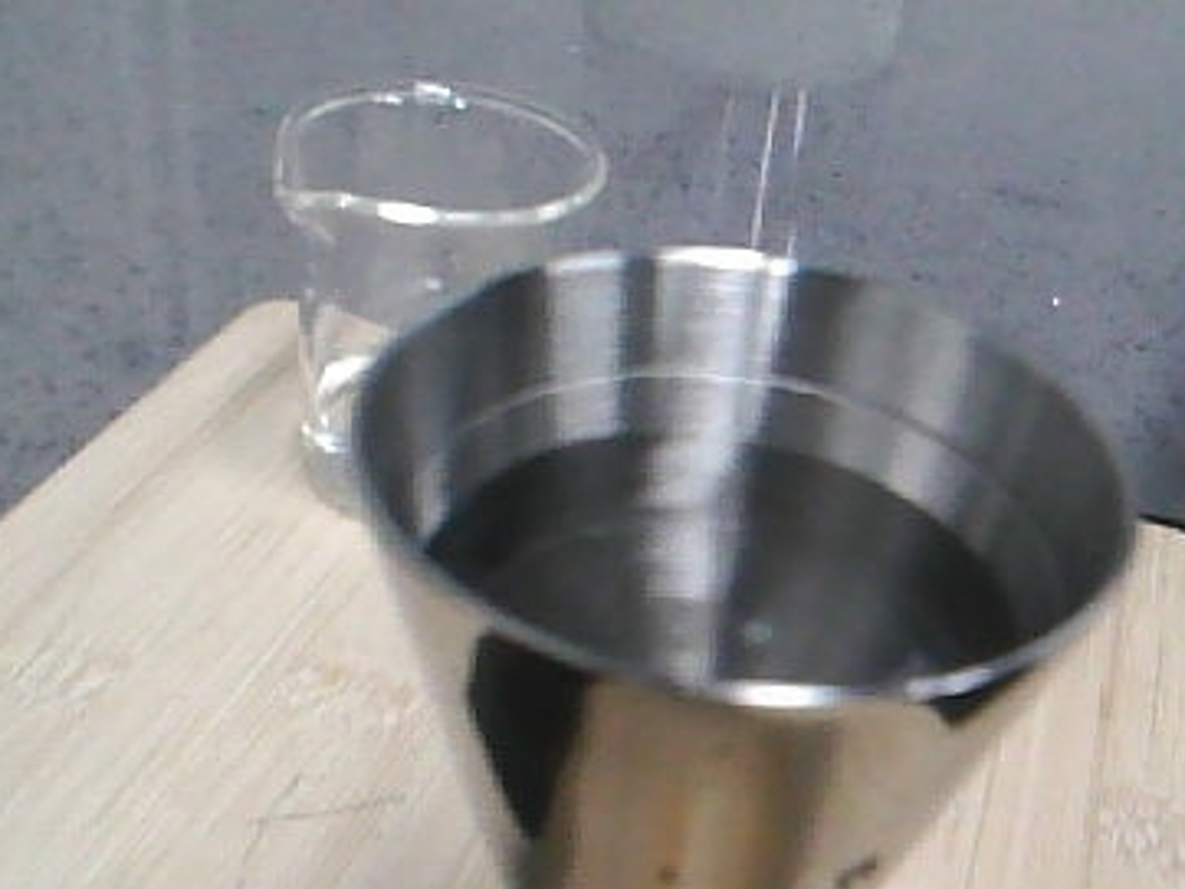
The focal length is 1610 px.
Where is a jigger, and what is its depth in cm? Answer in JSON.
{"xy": [746, 539], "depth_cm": 12.1}
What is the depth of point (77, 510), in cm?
25.1
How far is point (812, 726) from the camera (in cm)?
8.6
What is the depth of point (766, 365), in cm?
11.9
